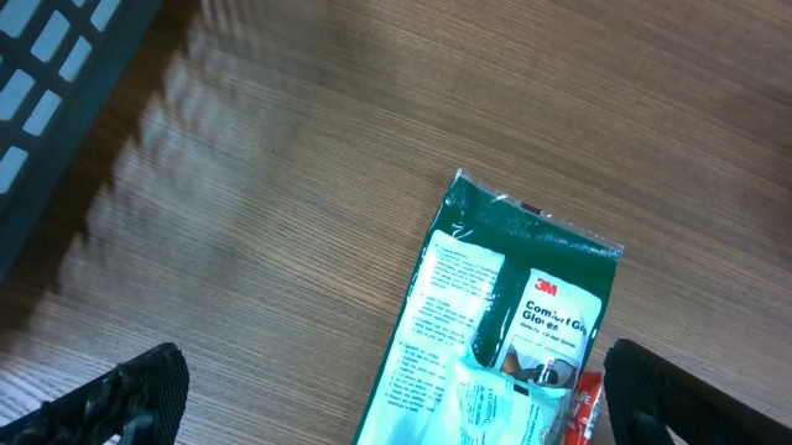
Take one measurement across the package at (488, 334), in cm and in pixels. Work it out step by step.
Physical span ≈ 12.7 cm
Endpoints: (403, 305), (582, 367)
Span in pixels = √((582 − 403)² + (367 − 305)²) = 189 px
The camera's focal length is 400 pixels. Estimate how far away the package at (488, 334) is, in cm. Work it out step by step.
Depth = focal length × physical span / span in pixels = 400 × 12.7 / 189 = 26.9 cm
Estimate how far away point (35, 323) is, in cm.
25.4
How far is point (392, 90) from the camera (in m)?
0.304
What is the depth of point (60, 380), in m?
0.250
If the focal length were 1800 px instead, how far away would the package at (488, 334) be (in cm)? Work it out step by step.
Depth = focal length × physical span / span in pixels = 1800 × 12.7 / 189 = 121.0 cm
